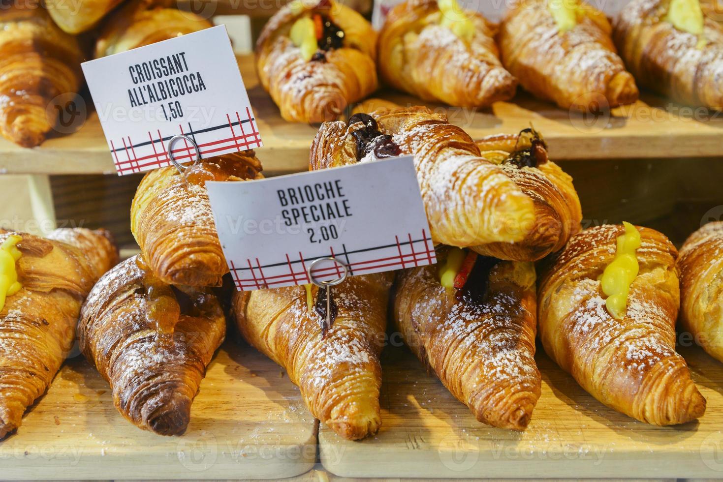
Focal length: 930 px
I'd like the distance from the camera to the white price tag at <321, 223>. Report lengths in cm. Reply in plain English.
Answer: The estimated depth of the white price tag at <321, 223> from the camera is 47.5 cm.
Compute the depth of the croissant with dark berry filling at <474, 332> in camera coordinates. Report lengths in cm. Reply in plain English.
Answer: From the viewpoint of this photo, the croissant with dark berry filling at <474, 332> is 50.3 cm away.
Would the yellow custard cream filling at <621, 272> be more than 30 cm from the camera in this shot? True or false?
Answer: True.
Say the depth of the spot at <23, 271>. Report lengths in cm. Reply in plain English.
Answer: Relative to the camera, the spot at <23, 271> sits at a depth of 55.1 cm.
Is distance camera to the spot at <494, 332> smaller than 20 cm? True or false?
Answer: False.
i need the depth for the spot at <687, 8>
Report lengths in cm. Reply in plain English.
Answer: From the viewpoint of this photo, the spot at <687, 8> is 65.7 cm away.
What's the length of the vector from the yellow custard cream filling at <621, 272> to the white price tag at <321, 223>, in cm? Reply in plain English.
Answer: From the yellow custard cream filling at <621, 272> to the white price tag at <321, 223> it is 17.6 cm.
